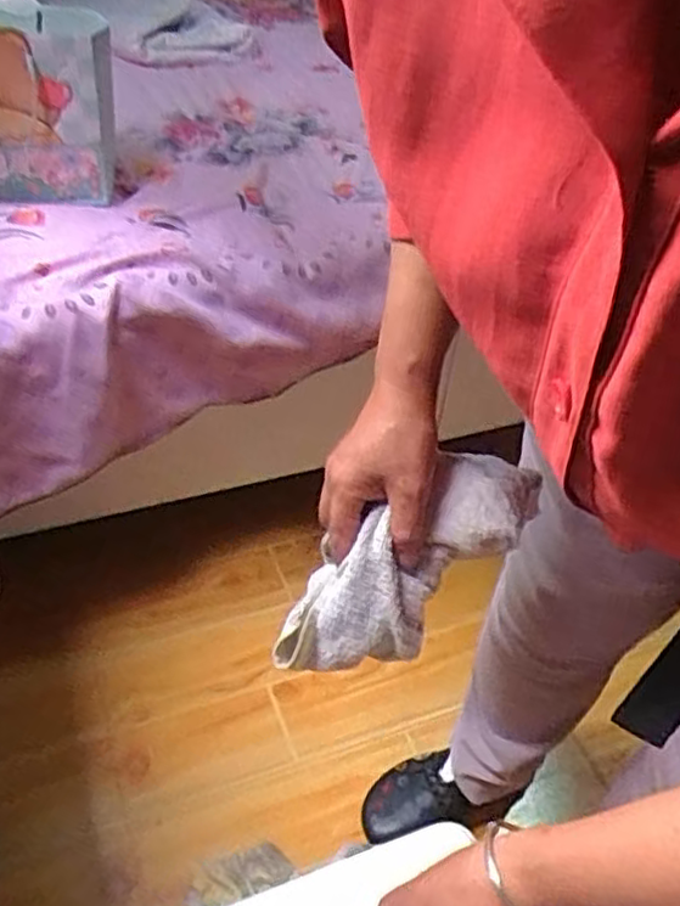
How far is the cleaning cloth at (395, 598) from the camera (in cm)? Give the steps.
Edge pixels: (502, 459), (312, 672)
Real size ≈ 19.5 cm
Size in the image = √((502 - 312)² + (672 - 459)²) = 285 px
Focal length ≈ 780 px
Distance = focal length · real size / size in the image = 780 · 19.5 / 285 = 53.4 cm
